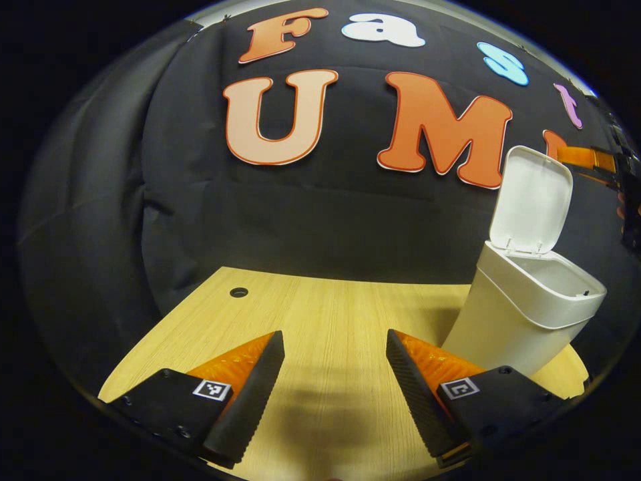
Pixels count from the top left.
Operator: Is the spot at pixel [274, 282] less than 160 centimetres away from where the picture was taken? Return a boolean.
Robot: True
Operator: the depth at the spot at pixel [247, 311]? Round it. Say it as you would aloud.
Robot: Fifty-two centimetres.
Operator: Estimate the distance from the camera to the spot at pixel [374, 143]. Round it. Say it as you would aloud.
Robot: Forty-four centimetres.
